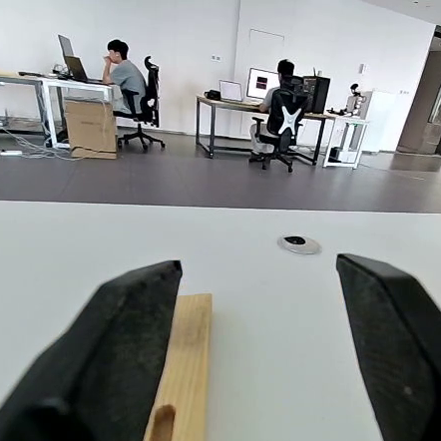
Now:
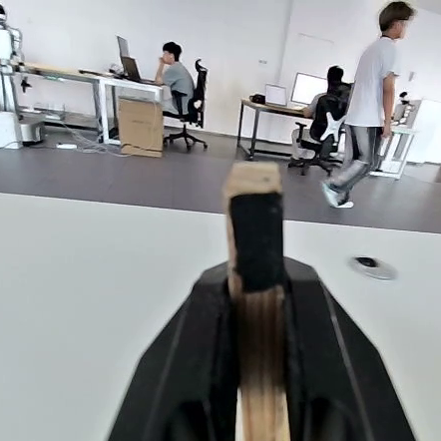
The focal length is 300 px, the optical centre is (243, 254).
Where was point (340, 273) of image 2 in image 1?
[265, 252]
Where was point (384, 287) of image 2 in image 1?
[308, 262]
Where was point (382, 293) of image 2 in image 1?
[305, 268]
